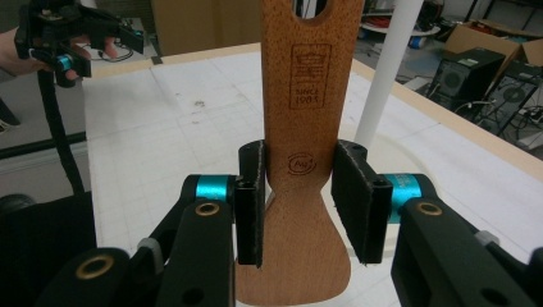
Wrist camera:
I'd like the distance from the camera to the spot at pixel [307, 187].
4.1 in
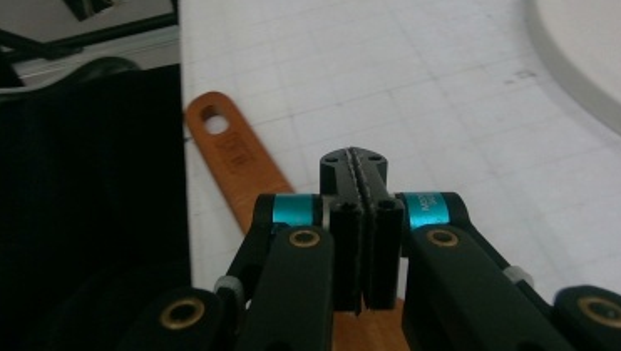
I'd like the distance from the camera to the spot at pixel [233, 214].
5.8 in
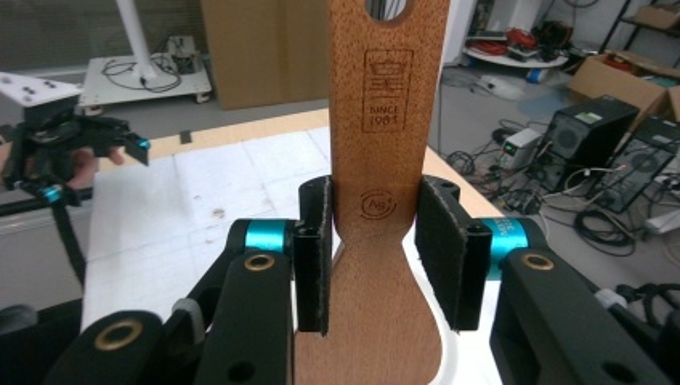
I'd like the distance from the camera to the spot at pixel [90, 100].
71.7 in
